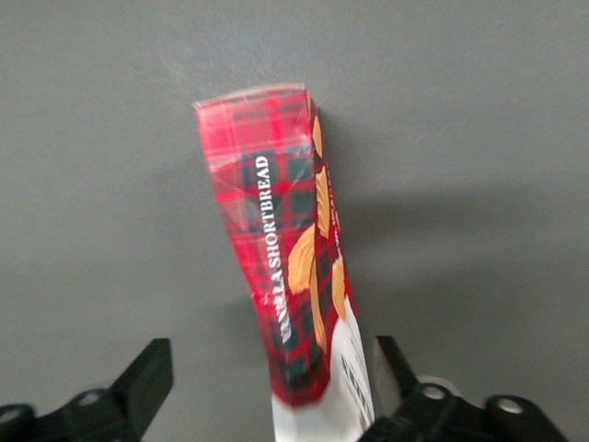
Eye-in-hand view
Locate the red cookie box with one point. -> [282, 268]
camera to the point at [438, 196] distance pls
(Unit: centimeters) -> 22.8 centimetres
